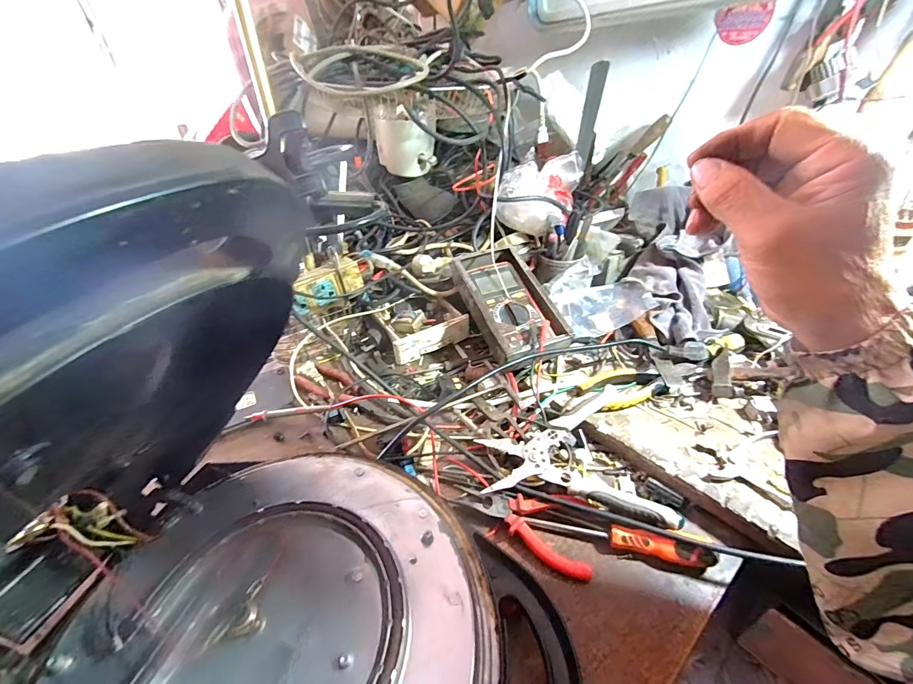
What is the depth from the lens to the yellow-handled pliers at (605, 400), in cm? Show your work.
Opposite edges: (549, 425), (662, 382)
True size across the line of sight ~ 14.9 cm
Size in pixels = sqrt((662 - 549)**2 + (425 - 382)**2) = 121 px
Focal length ~ 390 px
Distance from the camera = focal length * true size / size in pixels = 390 * 14.9 / 121 = 48.0 cm
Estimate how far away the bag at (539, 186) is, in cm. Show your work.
Opposite edges: (534, 161), (534, 237)
True size across the line of sight ~ 13.7 cm
Size in pixels = 237 - 161 = 76 px
Distance from the camera = focal length * true size / size in pixels = 390 * 13.7 / 76 = 70.3 cm
